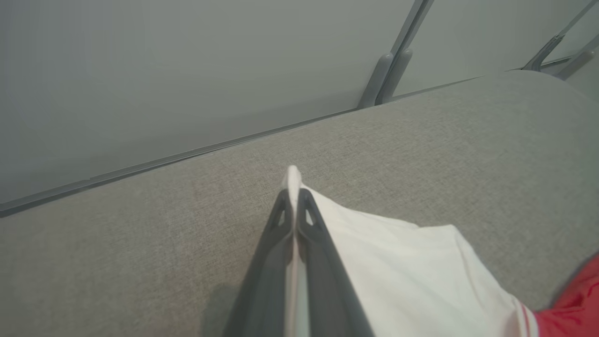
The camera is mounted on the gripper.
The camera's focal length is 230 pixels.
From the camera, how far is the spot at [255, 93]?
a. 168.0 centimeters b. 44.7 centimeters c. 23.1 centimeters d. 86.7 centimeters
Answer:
b
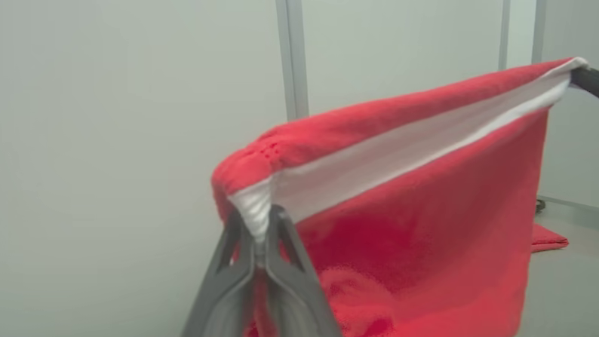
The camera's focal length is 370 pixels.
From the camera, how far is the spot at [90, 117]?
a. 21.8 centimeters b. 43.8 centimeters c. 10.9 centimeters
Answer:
b
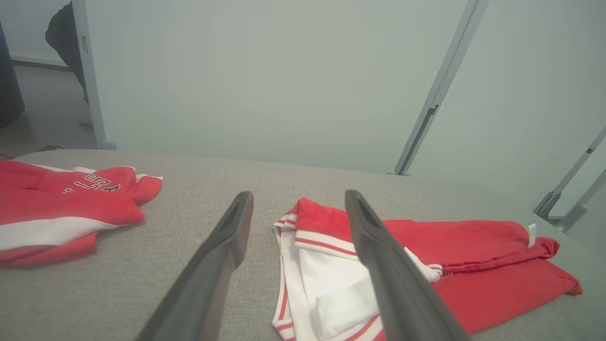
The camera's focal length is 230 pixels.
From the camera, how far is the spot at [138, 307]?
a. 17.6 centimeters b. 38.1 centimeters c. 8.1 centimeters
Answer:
a
